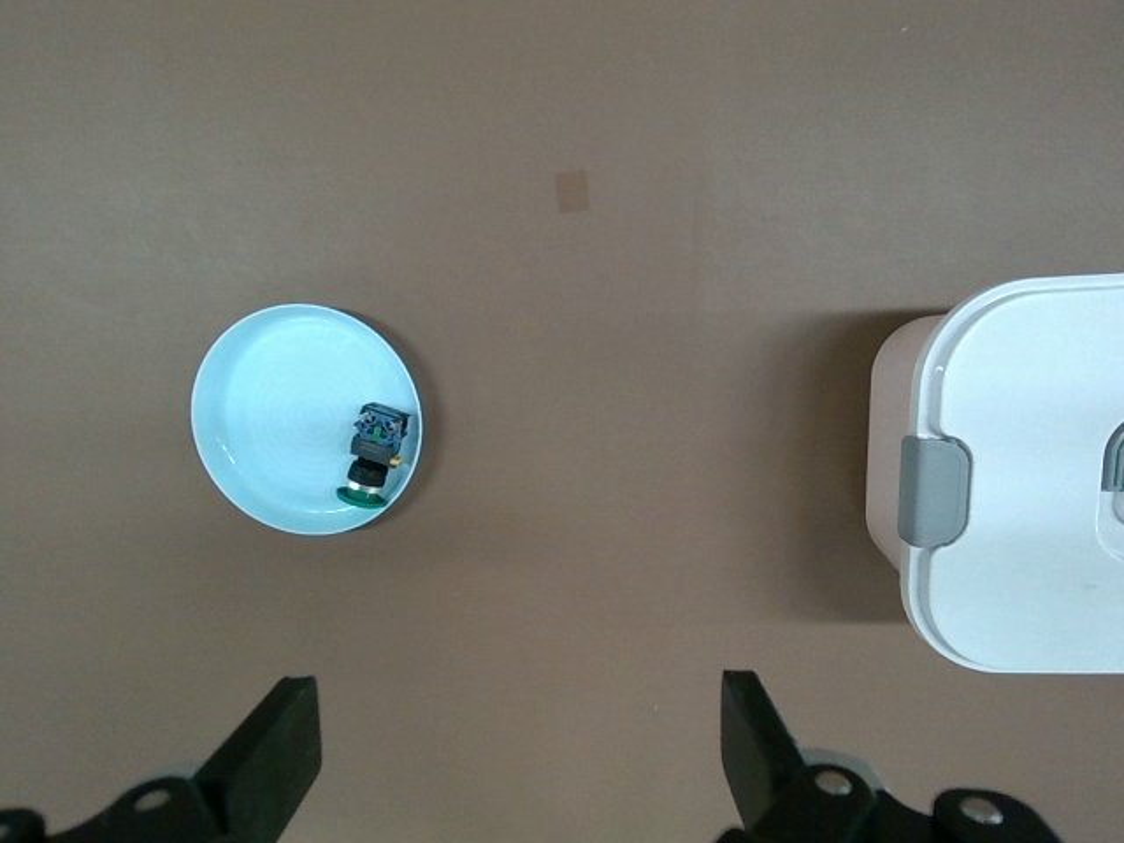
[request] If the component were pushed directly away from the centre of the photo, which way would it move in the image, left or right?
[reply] left
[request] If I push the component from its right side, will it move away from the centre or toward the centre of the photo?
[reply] away from the centre
